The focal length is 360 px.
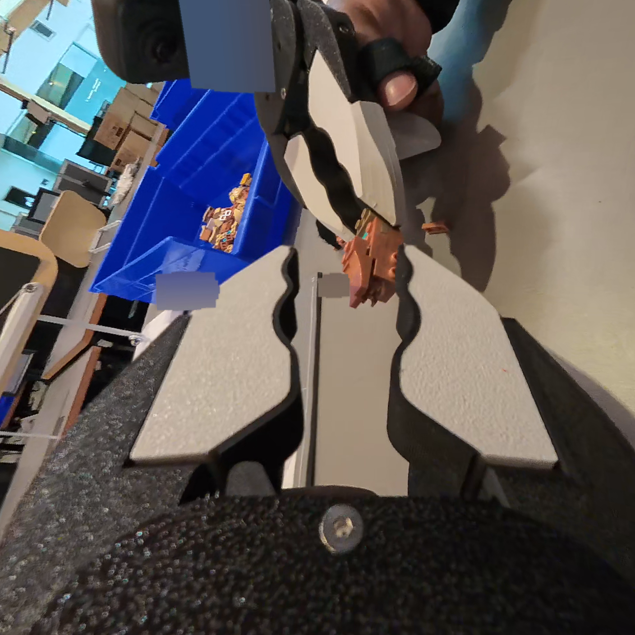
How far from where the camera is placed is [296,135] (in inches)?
7.66

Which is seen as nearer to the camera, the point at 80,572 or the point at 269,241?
the point at 80,572

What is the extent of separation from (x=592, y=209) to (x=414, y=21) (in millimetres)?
162

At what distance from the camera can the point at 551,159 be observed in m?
0.171

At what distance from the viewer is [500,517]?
0.169ft

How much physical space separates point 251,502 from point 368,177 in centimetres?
13.3

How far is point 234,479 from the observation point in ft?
0.204

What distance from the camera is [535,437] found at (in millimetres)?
64

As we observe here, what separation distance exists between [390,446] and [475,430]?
0.466 ft

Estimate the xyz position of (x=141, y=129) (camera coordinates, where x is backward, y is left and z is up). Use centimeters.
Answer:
(-238.7, 114.3, 125.9)

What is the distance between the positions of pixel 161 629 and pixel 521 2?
0.339m

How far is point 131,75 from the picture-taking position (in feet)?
0.581

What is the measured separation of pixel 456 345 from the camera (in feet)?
0.271

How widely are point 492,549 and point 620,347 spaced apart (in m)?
0.125

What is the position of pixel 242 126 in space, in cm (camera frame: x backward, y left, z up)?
(-42.2, 8.7, 23.2)

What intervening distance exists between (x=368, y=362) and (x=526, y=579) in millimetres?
183

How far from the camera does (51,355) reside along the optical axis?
2.158 metres

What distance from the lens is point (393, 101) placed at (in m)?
0.156

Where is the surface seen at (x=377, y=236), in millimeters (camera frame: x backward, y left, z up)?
(-152, -27, 36)
